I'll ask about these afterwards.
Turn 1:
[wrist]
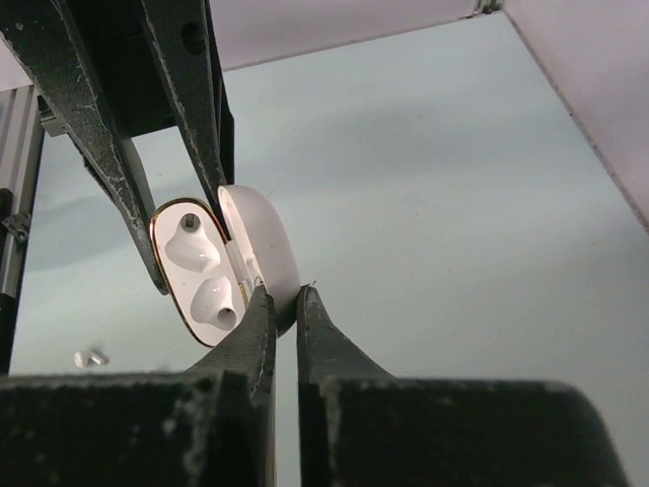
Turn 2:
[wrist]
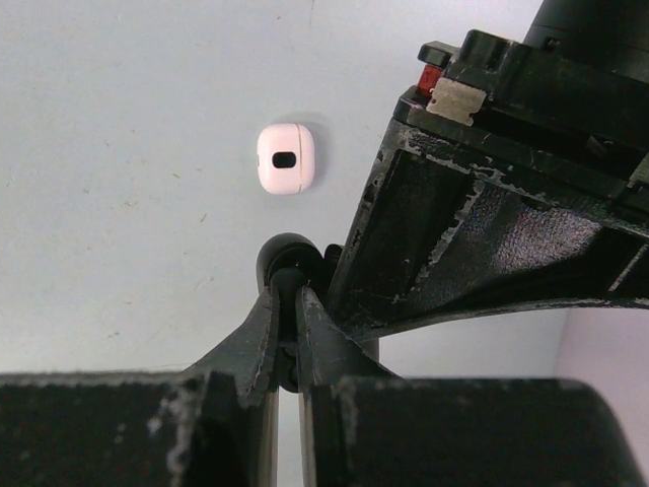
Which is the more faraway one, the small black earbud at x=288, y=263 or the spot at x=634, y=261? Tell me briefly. The small black earbud at x=288, y=263 is further.
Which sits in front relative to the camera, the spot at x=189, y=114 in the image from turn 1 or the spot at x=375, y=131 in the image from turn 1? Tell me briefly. The spot at x=189, y=114 in the image from turn 1 is closer to the camera.
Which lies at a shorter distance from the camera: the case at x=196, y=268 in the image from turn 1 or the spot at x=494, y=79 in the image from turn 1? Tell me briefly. The case at x=196, y=268 in the image from turn 1.
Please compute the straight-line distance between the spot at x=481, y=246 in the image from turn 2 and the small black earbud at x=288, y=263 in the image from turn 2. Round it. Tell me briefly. approx 0.07 m
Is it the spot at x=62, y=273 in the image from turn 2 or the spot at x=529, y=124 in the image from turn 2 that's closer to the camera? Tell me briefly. Looks like the spot at x=529, y=124 in the image from turn 2.
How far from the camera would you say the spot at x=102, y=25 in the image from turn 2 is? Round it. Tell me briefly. The depth is 0.27 m.
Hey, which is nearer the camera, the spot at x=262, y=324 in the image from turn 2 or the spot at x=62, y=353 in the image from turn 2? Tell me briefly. Should be the spot at x=262, y=324 in the image from turn 2.
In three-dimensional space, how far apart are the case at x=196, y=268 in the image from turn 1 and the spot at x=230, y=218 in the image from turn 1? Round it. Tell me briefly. roughly 0.02 m
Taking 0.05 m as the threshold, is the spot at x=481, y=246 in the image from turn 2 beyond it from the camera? Yes.
